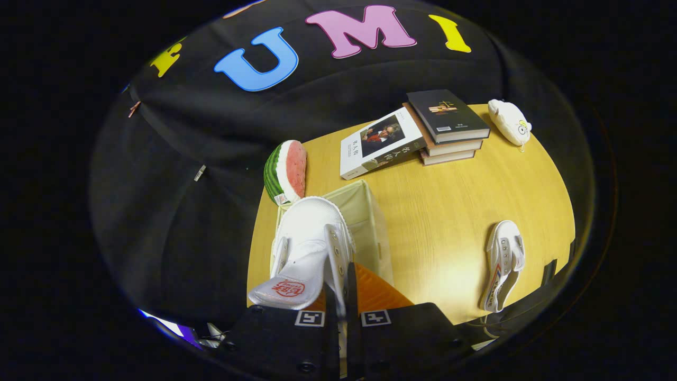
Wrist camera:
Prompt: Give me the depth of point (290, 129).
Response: 72.8 cm.

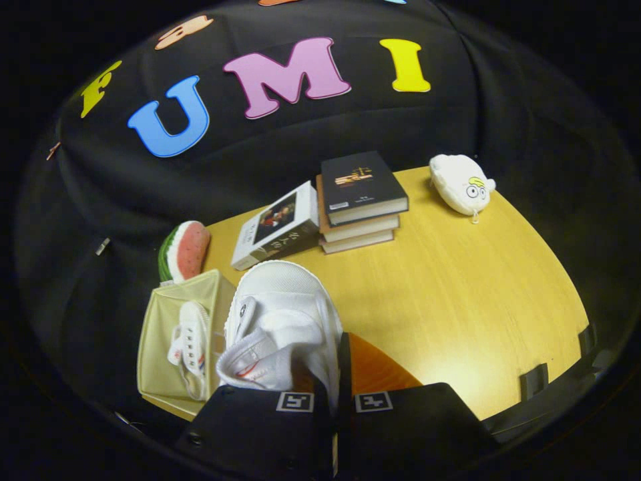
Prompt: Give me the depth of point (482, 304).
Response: 30.2 cm.

